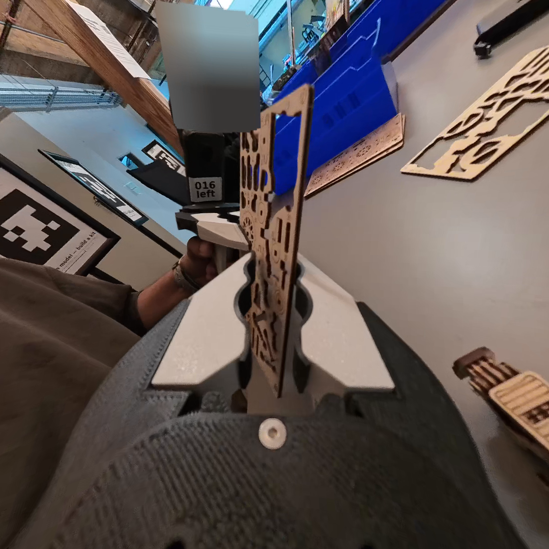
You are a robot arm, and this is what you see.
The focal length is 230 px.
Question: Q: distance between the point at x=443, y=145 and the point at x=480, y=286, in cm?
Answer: 19 centimetres

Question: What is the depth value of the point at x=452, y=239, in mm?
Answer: 176 millimetres

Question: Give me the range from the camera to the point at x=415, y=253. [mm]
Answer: 191 millimetres

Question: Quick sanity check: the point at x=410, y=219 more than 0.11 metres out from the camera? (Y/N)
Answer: Y

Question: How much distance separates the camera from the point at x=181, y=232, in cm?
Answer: 427 centimetres

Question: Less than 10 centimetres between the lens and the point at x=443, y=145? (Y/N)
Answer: N

